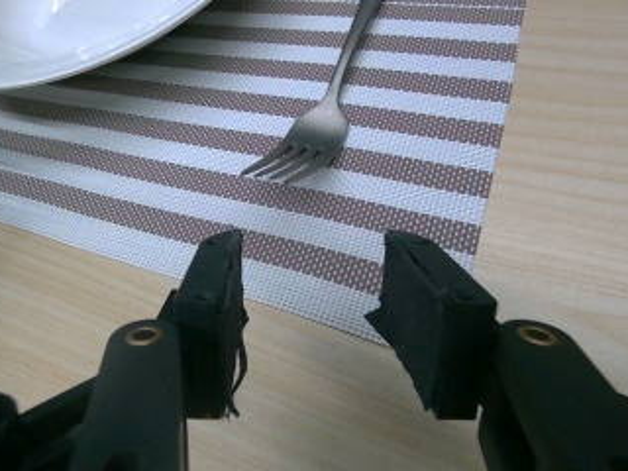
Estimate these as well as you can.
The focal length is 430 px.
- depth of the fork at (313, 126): 17.6 centimeters
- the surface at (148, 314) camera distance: 14.9 centimeters
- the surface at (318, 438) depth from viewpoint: 12.4 centimeters
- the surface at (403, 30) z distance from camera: 20.1 centimeters
